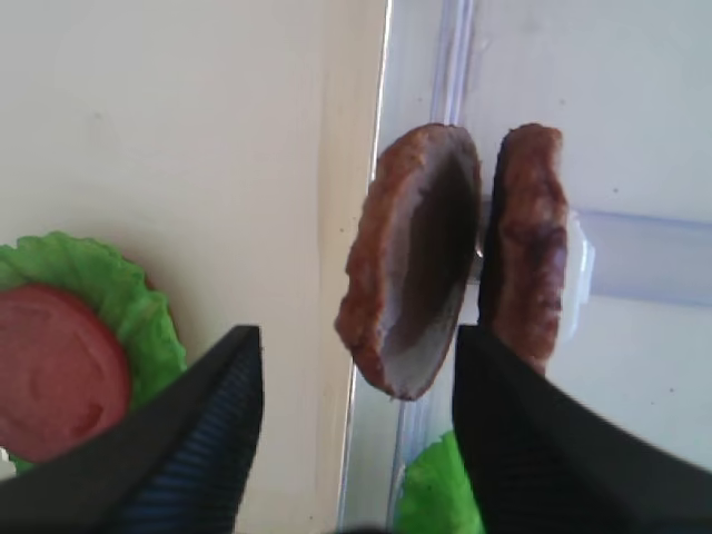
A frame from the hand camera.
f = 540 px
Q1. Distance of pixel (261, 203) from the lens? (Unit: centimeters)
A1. Maybe 23.8 cm.

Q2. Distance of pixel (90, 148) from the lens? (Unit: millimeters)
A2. Its depth is about 247 mm.

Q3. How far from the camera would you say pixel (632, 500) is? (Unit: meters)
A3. Looks like 0.057 m.

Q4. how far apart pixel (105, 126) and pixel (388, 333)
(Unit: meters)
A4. 0.173 m

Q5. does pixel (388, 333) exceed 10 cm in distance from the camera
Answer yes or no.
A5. yes

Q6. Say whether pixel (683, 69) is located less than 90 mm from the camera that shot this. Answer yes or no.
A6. no

